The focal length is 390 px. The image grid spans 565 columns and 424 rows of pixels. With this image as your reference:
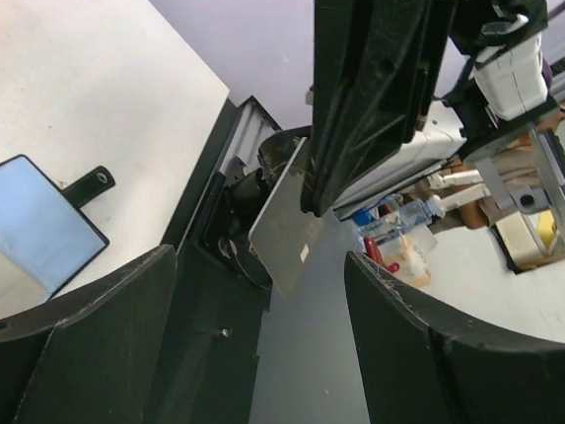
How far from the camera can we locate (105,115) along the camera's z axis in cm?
41.8

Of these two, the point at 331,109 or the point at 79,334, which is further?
the point at 331,109

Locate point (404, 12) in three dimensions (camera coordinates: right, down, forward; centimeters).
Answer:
(5.6, -9.1, 17.7)

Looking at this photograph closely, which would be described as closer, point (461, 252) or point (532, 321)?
point (532, 321)

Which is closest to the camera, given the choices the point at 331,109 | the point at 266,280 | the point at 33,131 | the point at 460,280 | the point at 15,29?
the point at 331,109

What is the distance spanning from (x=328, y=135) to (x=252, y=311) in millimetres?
307

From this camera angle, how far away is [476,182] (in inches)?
55.62

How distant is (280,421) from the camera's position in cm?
41.2

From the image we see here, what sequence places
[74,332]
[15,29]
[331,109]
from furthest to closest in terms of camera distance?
[15,29] > [331,109] > [74,332]

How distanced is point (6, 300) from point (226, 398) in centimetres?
21.2

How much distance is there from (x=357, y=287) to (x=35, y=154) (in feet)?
1.055

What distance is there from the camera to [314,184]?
0.675ft

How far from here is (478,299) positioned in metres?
2.382

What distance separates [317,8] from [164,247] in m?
0.138

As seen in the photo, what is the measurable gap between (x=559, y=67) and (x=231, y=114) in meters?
0.562

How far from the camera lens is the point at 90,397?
81 millimetres

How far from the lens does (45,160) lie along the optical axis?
0.332 metres

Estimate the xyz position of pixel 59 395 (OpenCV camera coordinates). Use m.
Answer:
(-0.041, 0.034, 0.069)

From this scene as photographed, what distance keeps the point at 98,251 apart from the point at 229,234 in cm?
18.0

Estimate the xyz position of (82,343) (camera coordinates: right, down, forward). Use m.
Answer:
(-0.041, 0.027, 0.077)

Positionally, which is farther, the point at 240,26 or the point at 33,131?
the point at 240,26

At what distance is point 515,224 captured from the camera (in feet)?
8.372

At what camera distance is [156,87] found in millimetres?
521
